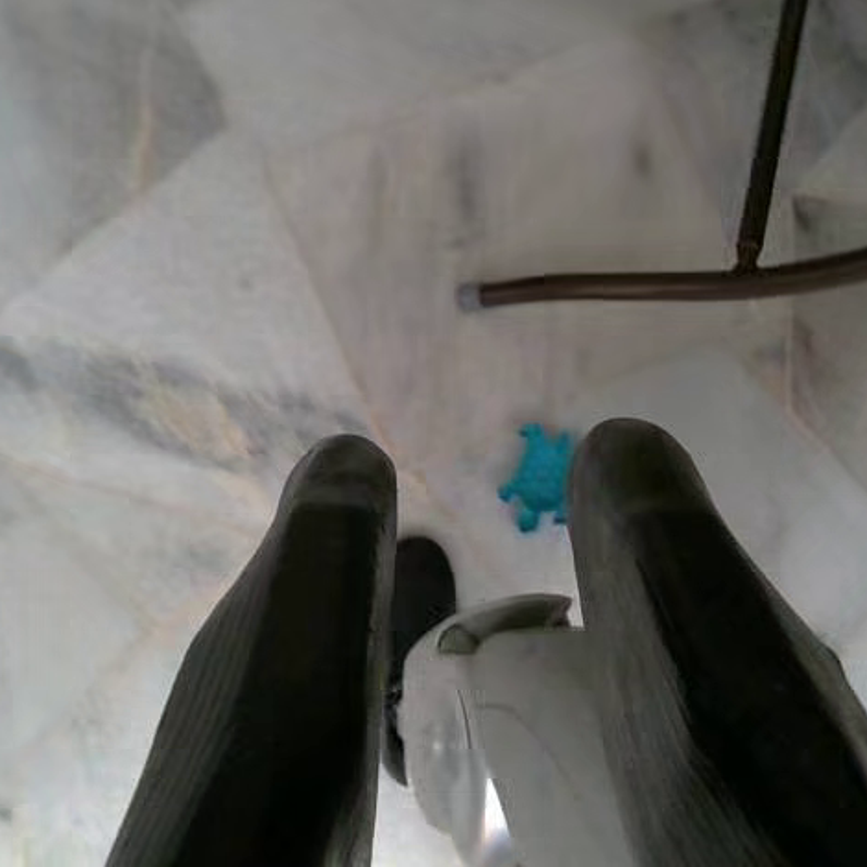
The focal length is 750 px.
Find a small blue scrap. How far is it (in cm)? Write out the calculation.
Pixel: (537, 478)
Opposite edges: (528, 531), (544, 427)
Size in pixels = √((544 − 528)² + (531 − 427)²) = 105 px
Real size ≈ 8.9 cm
Distance = focal length × real size ÷ size in pixels = 750 × 8.9 ÷ 105 = 63.6 cm
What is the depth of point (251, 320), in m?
0.65
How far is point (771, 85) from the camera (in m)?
0.55
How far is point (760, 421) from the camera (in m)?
0.66
